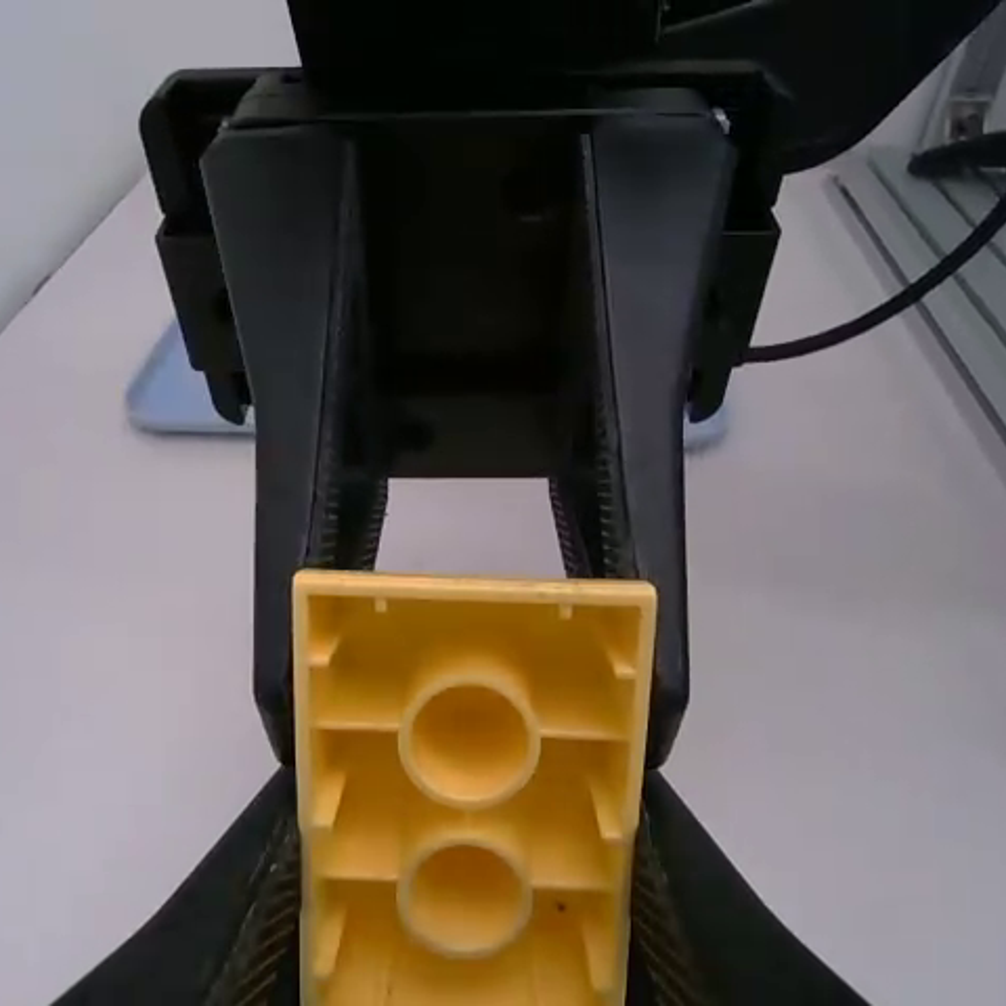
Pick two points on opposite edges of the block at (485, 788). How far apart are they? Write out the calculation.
True size ~ 3.3 cm
Endpoints: (298, 788), (640, 788)
Size in pixels = 640 - 298 = 342 px
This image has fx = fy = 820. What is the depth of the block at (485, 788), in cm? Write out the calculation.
Depth = focal length * true size / size in pixels = 820 * 3.3 / 342 = 7.9 cm
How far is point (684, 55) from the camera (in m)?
0.169
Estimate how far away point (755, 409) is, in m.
0.524
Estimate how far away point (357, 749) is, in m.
0.080
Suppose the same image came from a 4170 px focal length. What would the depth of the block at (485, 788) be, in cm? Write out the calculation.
Depth = focal length * true size / size in pixels = 4170 * 3.3 / 342 = 40.2 cm
